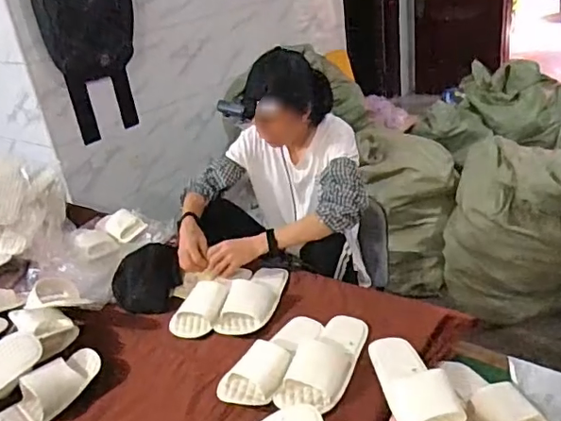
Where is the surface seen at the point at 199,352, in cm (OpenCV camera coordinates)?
(-17.1, 30.2, 114.0)

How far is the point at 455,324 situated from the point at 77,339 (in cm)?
82.9

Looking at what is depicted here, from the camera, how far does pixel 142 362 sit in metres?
1.149

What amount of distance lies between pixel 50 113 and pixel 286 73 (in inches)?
57.70

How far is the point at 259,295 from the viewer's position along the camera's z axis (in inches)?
47.45

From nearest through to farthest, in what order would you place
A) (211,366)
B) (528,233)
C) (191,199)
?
(211,366) → (191,199) → (528,233)

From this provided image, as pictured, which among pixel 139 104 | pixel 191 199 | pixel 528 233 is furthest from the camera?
pixel 139 104

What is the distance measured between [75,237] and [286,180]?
606mm

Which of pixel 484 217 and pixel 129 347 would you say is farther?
pixel 484 217

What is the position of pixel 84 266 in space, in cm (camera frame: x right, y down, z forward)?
(-51.4, 14.7, 141.0)

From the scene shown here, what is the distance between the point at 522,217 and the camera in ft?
6.644

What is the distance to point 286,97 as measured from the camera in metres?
1.430

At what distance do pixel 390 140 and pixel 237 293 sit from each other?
153.8cm

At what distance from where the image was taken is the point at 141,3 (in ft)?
8.718

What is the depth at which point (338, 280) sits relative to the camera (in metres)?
1.331

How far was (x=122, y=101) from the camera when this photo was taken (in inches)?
108.28

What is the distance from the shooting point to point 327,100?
58.13 inches

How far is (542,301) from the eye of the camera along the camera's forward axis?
7.074 feet

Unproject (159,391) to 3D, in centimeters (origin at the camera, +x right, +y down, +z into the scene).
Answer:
(-24.0, 35.8, 106.5)

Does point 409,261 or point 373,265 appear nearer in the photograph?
point 373,265

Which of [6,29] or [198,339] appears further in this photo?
[6,29]

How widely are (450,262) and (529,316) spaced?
14.77 inches

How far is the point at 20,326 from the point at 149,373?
0.322 m
